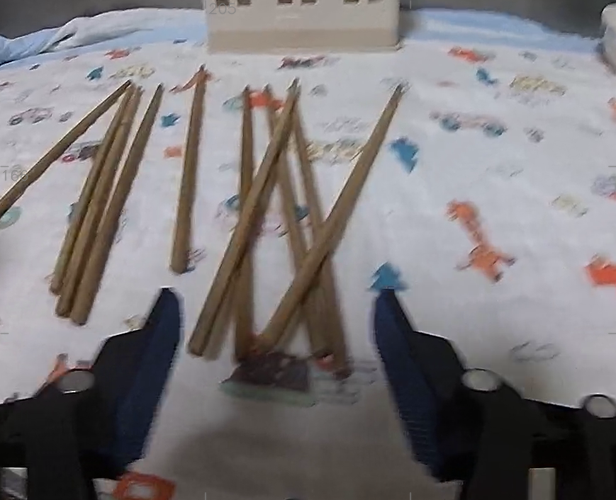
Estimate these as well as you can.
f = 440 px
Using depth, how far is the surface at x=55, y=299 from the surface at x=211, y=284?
8.3 centimeters.
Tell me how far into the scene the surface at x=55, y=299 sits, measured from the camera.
19.4 centimeters.
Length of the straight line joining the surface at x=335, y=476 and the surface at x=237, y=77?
32.2 centimeters.
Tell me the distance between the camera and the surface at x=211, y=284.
20.1 centimeters.
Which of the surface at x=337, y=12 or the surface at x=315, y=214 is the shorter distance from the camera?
The surface at x=315, y=214.
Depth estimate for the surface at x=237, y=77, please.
35.3 centimeters.
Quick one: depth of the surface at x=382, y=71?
34.9 centimeters.
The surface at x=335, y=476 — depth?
13.9 centimeters.
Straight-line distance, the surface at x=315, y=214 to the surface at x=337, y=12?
23.9 centimeters.
